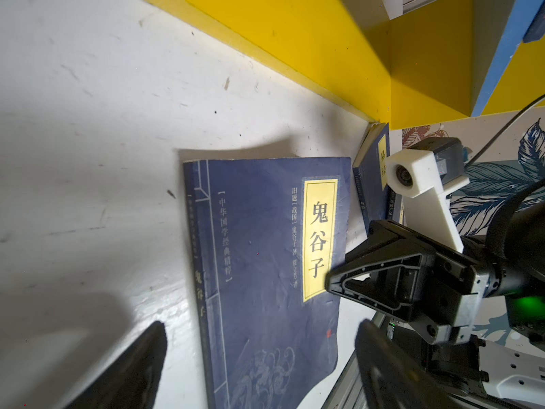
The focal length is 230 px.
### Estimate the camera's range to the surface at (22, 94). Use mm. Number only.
67

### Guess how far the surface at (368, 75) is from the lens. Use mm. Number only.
346

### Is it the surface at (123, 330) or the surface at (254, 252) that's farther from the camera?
surface at (254, 252)

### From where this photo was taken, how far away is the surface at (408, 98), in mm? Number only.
463

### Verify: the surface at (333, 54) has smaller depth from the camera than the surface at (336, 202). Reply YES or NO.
NO

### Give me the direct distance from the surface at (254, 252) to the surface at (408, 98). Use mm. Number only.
480

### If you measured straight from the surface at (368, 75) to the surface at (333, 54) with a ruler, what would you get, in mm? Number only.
144

